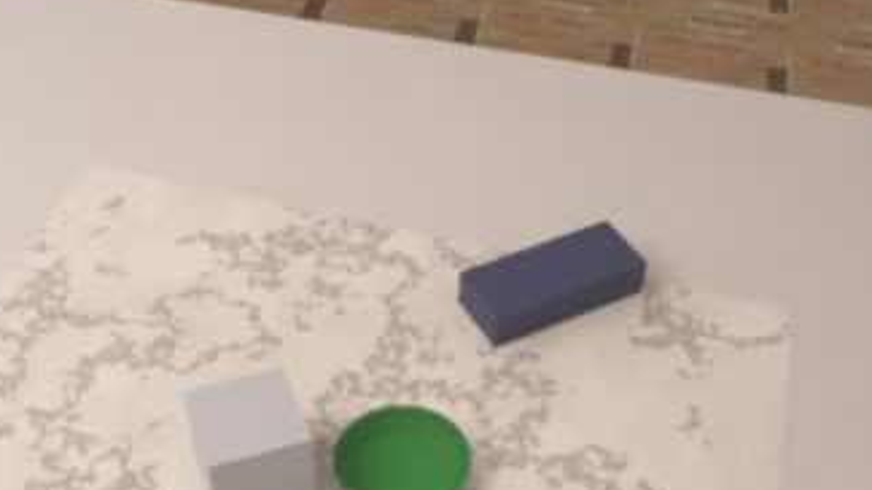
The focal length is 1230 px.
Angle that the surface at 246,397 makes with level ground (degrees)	0 deg
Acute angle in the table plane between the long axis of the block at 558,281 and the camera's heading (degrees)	60 deg
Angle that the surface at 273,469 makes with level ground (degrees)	90 deg
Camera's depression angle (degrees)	42 deg
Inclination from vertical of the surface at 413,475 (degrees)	90 deg
